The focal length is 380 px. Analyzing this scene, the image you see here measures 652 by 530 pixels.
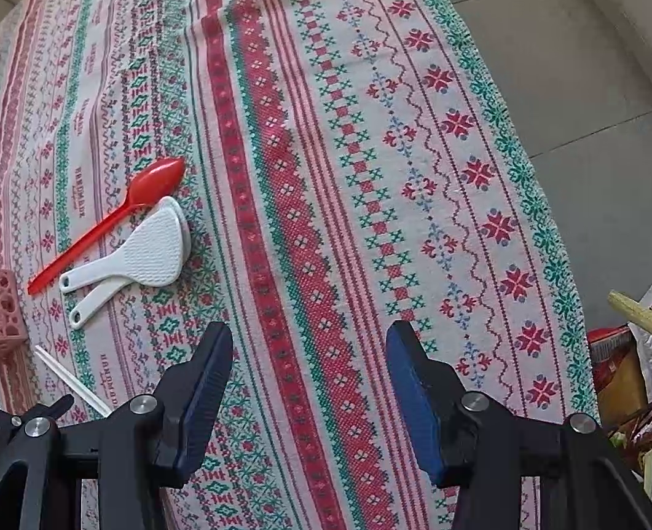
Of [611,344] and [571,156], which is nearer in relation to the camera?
[611,344]

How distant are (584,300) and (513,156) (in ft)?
1.270

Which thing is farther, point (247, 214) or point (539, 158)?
point (539, 158)

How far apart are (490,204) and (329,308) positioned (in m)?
0.096

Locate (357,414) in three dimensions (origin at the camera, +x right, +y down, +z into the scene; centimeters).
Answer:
(1.7, 7.7, 18.5)

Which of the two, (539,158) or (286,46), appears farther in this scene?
(539,158)

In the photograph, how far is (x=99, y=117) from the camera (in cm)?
24.0

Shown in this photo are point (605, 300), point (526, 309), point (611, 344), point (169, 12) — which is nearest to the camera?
point (526, 309)

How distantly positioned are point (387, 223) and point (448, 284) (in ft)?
0.142

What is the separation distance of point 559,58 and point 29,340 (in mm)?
774

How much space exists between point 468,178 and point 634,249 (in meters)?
0.448

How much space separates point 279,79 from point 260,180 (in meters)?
0.065

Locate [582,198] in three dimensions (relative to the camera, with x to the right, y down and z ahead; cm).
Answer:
(36.5, -8.6, 43.9)

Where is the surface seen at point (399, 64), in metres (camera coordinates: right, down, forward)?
(0.042, -0.111, 0.187)

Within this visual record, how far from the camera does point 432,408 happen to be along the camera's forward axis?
0.081 metres

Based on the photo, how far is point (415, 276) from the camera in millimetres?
182

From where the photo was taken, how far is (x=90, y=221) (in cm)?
23.7

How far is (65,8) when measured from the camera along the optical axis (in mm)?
294

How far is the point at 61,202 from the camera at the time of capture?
9.75 inches

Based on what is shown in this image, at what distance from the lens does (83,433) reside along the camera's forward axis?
6.9cm

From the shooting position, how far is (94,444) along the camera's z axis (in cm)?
6.7

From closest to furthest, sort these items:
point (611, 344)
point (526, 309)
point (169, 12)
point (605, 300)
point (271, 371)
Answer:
point (526, 309)
point (271, 371)
point (169, 12)
point (611, 344)
point (605, 300)

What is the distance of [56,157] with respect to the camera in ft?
0.833
